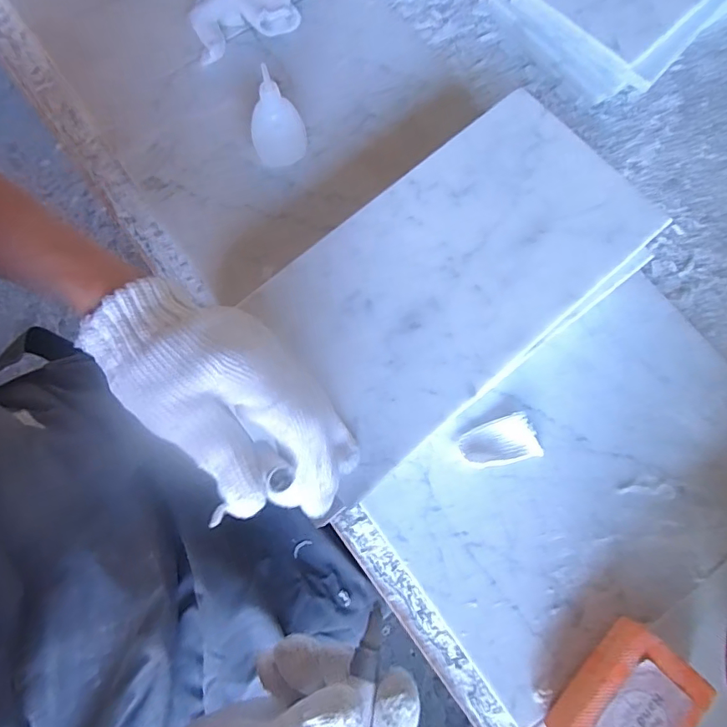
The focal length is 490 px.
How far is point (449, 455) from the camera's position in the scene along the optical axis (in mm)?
369

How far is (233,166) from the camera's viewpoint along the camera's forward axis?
0.437m

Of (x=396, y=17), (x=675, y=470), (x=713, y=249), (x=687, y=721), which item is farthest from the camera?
(x=396, y=17)

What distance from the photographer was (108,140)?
44.5 centimetres

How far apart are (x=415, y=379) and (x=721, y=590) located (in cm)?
27.4

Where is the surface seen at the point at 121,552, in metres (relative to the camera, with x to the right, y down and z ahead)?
(-0.167, 0.130, 0.333)

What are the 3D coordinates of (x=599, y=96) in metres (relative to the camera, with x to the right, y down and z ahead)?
(0.220, -0.249, 0.456)

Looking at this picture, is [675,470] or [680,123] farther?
[680,123]

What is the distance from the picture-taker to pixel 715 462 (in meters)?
0.378

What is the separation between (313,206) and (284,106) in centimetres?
8.2

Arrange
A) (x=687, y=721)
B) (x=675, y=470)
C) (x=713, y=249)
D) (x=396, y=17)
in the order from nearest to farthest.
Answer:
(x=687, y=721), (x=675, y=470), (x=713, y=249), (x=396, y=17)

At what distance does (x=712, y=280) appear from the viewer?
42.8cm

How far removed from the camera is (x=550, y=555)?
1.180ft

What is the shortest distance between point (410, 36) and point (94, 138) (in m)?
0.323

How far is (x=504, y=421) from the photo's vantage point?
375mm

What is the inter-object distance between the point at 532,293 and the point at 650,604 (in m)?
0.241

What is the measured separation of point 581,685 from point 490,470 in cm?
14.7

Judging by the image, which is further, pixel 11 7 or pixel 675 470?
pixel 11 7

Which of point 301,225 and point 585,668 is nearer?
point 585,668

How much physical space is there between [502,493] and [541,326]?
0.424 feet

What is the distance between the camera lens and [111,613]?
12.41 inches

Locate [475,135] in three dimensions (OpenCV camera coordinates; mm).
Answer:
(84, -171, 365)

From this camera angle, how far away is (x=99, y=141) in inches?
17.62
